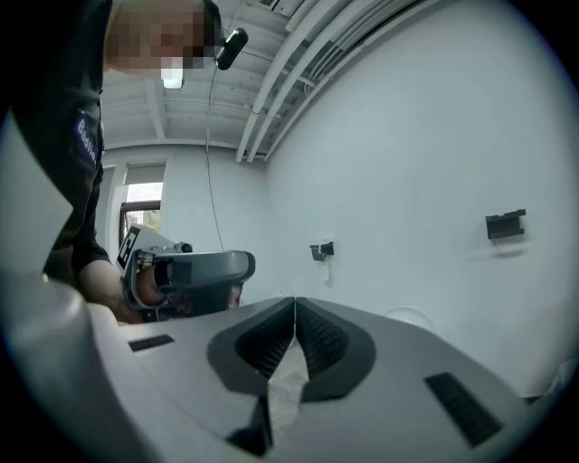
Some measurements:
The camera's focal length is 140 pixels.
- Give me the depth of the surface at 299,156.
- 137.7 centimeters
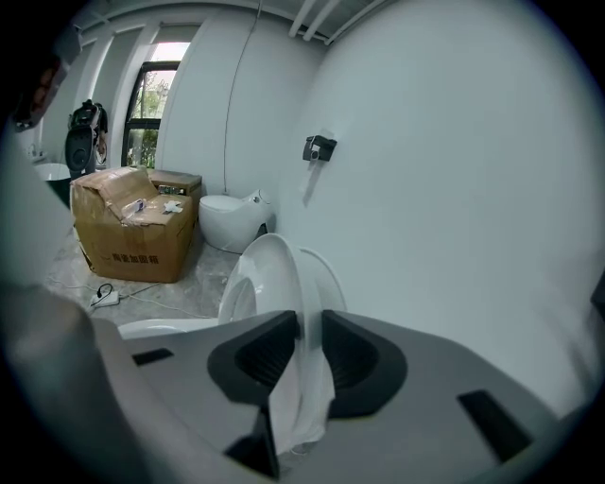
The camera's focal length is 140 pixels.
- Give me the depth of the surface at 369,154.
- 44.9 centimeters
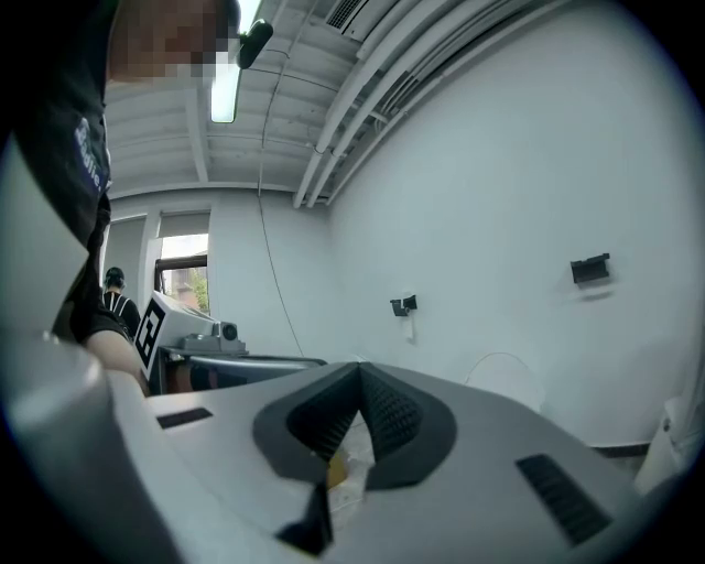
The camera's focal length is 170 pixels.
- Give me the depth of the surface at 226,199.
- 167.9 centimeters
